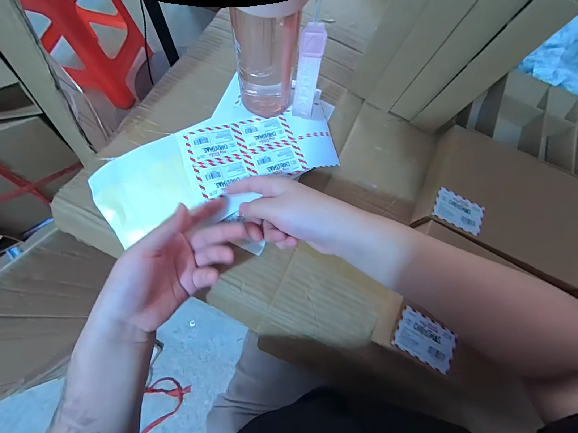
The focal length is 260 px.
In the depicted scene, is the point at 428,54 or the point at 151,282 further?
the point at 428,54

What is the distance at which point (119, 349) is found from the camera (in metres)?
0.234

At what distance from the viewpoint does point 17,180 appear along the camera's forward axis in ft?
1.233

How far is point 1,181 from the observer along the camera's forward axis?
14.55 inches

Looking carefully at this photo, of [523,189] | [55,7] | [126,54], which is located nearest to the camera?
[523,189]

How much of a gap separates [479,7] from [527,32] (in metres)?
0.054

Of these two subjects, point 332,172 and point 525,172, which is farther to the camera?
point 525,172

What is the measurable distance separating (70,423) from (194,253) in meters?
0.176

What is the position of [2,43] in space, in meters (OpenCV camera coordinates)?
(-0.284, -0.172, 0.257)

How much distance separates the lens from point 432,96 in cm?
36.6

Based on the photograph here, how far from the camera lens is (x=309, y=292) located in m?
0.324

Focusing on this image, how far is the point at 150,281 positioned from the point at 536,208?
0.587 metres

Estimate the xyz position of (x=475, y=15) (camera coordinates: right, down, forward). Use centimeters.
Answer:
(19.7, -21.2, 27.3)

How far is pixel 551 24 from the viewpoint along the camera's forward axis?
246 millimetres

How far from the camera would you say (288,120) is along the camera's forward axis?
36.9 centimetres

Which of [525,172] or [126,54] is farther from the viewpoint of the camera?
[126,54]

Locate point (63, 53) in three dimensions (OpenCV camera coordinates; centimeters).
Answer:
(-101.9, -73.8, 116.8)

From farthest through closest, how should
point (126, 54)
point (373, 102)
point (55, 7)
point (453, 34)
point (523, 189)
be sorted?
point (126, 54), point (55, 7), point (523, 189), point (373, 102), point (453, 34)

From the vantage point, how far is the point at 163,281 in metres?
0.259

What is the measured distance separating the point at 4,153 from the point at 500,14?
60.0 cm

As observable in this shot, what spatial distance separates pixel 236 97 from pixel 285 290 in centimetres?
28.2

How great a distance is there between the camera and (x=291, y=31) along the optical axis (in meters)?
0.268

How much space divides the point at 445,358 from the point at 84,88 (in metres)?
1.507
